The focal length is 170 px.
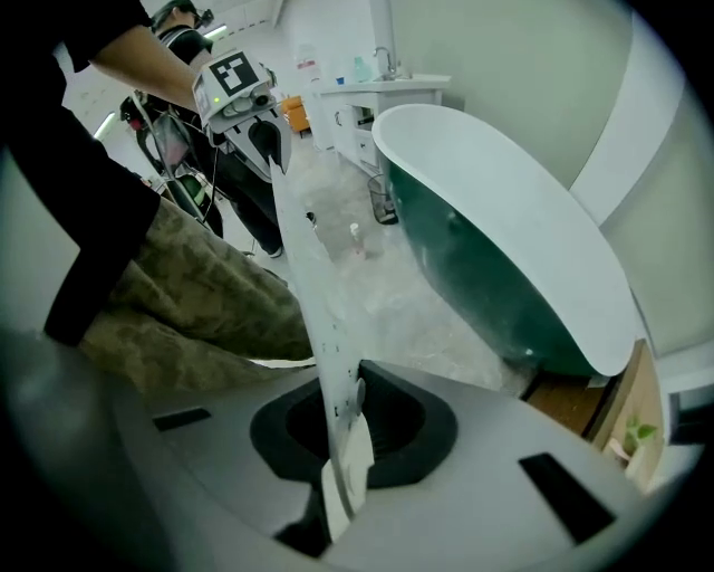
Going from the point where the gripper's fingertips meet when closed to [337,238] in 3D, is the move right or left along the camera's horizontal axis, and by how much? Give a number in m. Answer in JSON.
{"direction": "left", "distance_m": 0.140}

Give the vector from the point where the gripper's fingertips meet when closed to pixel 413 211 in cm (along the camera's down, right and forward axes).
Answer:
(-29.5, 20.3, 45.9)

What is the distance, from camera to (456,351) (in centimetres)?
72.8

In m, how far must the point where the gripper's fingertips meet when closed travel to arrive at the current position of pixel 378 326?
0.773

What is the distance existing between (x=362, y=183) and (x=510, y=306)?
1.434 m

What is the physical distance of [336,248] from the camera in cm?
111.1

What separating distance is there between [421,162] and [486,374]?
1037 mm

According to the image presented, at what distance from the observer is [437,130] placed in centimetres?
58.2

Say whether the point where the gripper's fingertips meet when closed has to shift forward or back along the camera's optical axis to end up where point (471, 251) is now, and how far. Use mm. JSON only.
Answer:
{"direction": "forward", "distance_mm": 334}

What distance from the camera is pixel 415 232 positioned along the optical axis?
0.658m

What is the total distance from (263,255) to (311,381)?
1374mm

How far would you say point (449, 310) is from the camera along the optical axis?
82.0 centimetres

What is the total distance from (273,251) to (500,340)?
1438 millimetres

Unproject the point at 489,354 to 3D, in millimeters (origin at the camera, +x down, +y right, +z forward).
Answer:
(379, 658, 686)

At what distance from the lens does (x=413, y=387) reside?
72 mm

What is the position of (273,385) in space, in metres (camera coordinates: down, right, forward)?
(0.052, -0.041, 0.070)

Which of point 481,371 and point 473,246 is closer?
point 473,246

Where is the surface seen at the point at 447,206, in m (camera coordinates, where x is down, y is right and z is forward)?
(-0.198, 0.241, 0.405)

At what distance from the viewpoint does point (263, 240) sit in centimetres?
109.3

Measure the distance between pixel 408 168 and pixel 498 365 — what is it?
96.9 centimetres

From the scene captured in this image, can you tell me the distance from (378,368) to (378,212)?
1.159 metres

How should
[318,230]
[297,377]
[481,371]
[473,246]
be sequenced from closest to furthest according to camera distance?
[297,377]
[473,246]
[481,371]
[318,230]

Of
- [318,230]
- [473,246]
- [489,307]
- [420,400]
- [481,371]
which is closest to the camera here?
[420,400]

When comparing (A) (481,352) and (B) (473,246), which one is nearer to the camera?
(B) (473,246)

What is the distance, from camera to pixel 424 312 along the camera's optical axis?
840mm

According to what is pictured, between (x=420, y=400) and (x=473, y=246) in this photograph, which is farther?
(x=473, y=246)

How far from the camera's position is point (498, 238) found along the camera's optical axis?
1.125ft
